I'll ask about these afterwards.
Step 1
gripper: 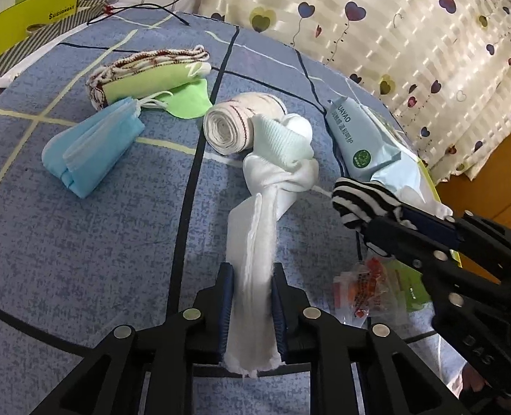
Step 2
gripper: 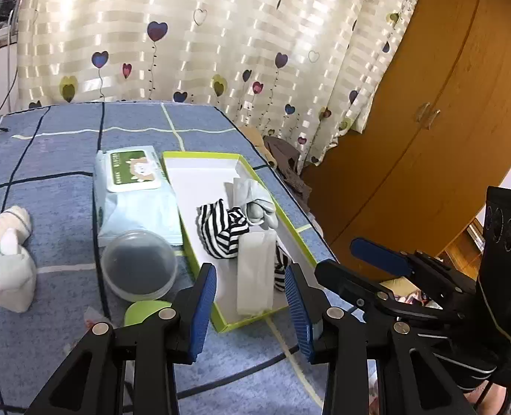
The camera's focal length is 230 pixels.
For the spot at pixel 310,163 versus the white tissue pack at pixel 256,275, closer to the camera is the white tissue pack at pixel 256,275.
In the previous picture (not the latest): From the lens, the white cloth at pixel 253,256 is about 0.110 m away.
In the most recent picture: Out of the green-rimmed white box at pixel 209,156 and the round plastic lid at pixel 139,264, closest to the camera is the round plastic lid.
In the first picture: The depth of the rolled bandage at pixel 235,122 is 0.159 m.
